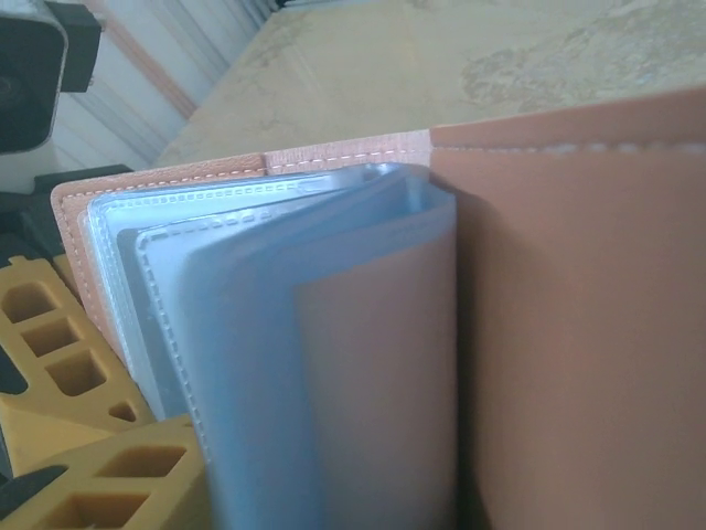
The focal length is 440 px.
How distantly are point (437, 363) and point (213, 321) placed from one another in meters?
0.03

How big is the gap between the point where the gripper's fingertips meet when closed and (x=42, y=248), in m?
0.10

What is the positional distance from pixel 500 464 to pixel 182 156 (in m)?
0.69

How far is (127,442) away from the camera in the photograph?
0.07 metres

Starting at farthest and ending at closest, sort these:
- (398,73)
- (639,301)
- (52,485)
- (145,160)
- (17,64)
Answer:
(145,160), (398,73), (17,64), (52,485), (639,301)

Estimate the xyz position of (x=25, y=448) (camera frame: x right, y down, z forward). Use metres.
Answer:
(-0.074, 0.042, 0.098)

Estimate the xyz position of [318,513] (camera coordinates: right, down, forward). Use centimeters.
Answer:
(-0.4, 3.3, 5.7)

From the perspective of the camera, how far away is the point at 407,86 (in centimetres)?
51.5

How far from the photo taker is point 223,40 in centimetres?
79.0

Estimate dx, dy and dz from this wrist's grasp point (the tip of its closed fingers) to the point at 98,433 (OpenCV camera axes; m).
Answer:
(-0.059, 0.006, 0.006)

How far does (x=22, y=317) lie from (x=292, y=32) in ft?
2.38

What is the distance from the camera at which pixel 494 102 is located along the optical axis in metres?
0.44

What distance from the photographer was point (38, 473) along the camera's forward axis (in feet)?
0.21

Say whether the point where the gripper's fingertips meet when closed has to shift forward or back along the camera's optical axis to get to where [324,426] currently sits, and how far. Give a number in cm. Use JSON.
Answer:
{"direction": "back", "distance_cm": 3.8}

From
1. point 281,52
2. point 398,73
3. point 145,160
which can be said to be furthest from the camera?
point 145,160

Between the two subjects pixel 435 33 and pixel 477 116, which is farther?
pixel 435 33

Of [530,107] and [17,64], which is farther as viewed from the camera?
[530,107]

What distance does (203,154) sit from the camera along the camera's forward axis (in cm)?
64.3

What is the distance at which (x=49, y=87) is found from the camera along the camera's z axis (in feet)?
0.35

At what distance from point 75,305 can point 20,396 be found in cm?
2.6

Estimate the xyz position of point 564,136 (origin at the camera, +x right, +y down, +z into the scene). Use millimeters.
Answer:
(23, -13, 46)

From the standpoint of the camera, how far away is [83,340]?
0.11 meters

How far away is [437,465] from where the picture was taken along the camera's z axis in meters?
0.07

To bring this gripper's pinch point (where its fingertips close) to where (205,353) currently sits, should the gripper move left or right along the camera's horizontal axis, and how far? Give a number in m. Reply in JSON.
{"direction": "left", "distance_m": 0.017}

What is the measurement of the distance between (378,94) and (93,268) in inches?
19.16

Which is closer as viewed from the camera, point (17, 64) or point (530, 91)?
point (17, 64)
